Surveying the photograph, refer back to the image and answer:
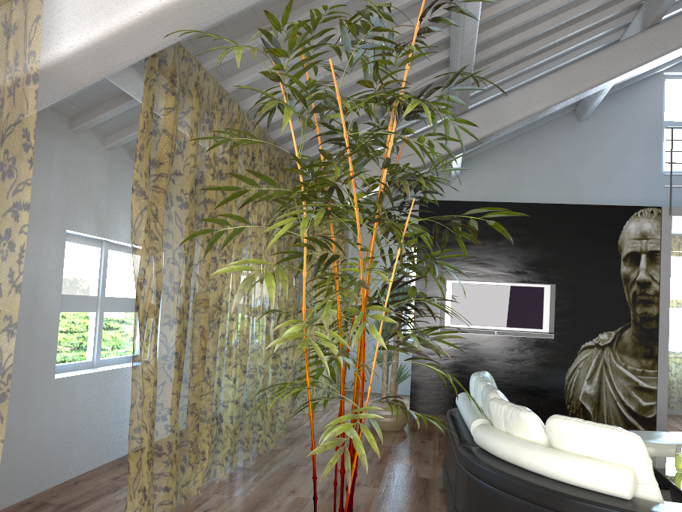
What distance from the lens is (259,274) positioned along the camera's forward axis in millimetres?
11884

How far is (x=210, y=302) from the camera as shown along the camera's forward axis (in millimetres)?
9875

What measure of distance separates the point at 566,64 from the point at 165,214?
4.74 meters

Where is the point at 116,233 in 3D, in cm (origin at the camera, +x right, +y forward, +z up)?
(-162, 481, 16)

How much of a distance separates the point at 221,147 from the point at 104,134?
3.28 meters

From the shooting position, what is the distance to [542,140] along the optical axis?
384 inches

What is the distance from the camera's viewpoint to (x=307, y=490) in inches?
172

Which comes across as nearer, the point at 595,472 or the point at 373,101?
the point at 373,101

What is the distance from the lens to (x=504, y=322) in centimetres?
793

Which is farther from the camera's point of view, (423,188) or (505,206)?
(505,206)

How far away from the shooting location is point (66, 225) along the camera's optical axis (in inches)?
165

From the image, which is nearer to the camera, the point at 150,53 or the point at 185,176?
the point at 150,53

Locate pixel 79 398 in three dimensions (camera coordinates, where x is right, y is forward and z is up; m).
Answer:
(-1.73, 4.41, -0.94)

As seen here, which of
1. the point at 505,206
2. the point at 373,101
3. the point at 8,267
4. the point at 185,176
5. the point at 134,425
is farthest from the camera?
the point at 134,425

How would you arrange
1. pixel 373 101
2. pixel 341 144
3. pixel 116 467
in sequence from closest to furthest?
1. pixel 373 101
2. pixel 341 144
3. pixel 116 467

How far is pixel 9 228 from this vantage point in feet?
22.6

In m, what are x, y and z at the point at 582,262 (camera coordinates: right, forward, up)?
(2.87, 7.90, -0.07)

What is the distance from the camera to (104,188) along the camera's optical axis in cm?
462

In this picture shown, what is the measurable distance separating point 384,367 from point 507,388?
6.16ft

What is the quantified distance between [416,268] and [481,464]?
1.09 meters

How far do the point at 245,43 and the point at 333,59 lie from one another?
968 mm

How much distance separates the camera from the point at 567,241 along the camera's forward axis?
7949 mm

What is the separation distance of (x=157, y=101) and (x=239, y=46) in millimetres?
4805
